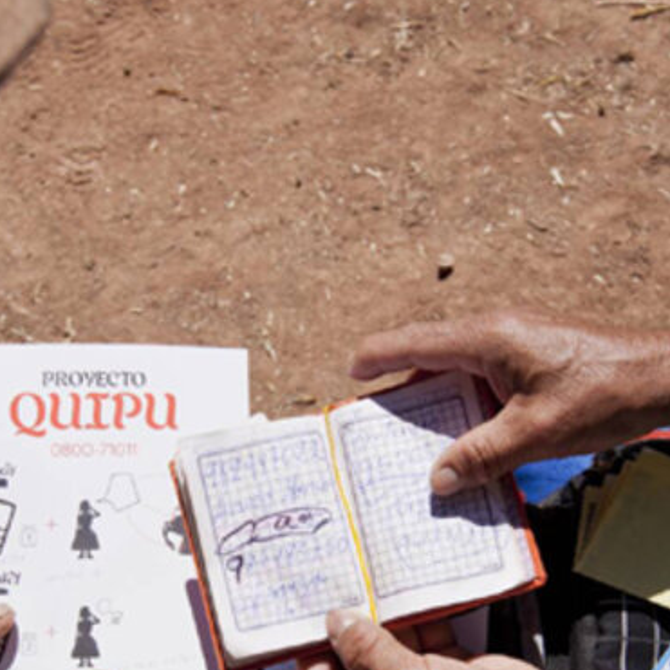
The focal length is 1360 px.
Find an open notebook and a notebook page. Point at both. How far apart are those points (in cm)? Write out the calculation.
Open notebook: at (347, 519), depth ≈ 63.0 cm
Notebook page: at (269, 533), depth ≈ 62.7 cm
Difference across the image ≈ 3.7 cm
Depth difference = 63.0 - 62.7 = 0.3 cm
Straight-line distance = √(difference across the image² + depth difference²) = √(3.7² + 0.3²) = 3.7 cm
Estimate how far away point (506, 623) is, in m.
0.64
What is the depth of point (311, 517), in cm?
62.8
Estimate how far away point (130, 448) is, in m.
0.70
